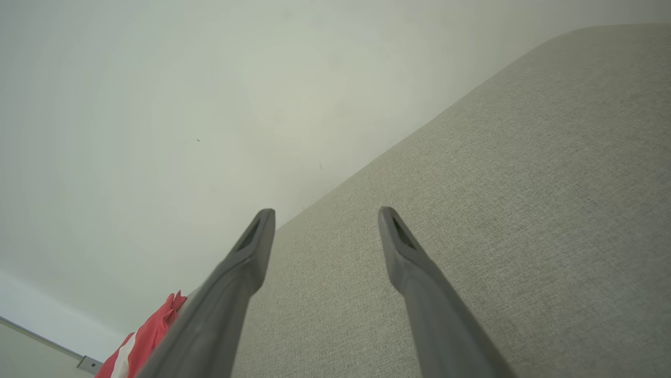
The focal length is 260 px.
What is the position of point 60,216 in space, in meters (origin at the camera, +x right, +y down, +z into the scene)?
(-0.842, 0.022, 0.741)

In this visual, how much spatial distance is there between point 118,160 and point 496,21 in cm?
93.6

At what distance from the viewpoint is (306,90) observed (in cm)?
56.8

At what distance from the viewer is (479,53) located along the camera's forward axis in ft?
1.722

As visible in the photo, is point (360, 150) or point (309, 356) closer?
point (309, 356)

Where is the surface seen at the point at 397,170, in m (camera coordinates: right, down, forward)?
(0.088, -0.056, 0.371)

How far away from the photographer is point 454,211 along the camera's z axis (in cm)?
24.6

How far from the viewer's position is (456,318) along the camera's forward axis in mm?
66

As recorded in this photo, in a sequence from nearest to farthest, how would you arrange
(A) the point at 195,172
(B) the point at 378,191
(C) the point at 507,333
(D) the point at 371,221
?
(C) the point at 507,333 < (D) the point at 371,221 < (B) the point at 378,191 < (A) the point at 195,172

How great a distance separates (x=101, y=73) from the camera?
551 millimetres

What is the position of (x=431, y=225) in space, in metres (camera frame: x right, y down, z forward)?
(0.094, 0.016, 0.253)

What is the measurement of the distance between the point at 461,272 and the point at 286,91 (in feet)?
1.727

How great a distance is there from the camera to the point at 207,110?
0.591 metres

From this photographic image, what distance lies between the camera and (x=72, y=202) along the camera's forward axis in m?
0.717

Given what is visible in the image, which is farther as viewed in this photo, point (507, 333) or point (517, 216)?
point (517, 216)

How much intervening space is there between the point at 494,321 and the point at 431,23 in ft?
1.841

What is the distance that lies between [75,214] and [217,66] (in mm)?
648

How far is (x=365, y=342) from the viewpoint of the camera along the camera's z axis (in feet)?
0.714

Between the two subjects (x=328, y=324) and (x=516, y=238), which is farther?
(x=328, y=324)

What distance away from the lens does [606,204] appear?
167 mm

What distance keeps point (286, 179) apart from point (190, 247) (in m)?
0.399

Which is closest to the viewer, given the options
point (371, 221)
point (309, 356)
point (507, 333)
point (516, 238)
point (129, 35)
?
point (507, 333)

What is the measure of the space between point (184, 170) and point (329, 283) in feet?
1.884
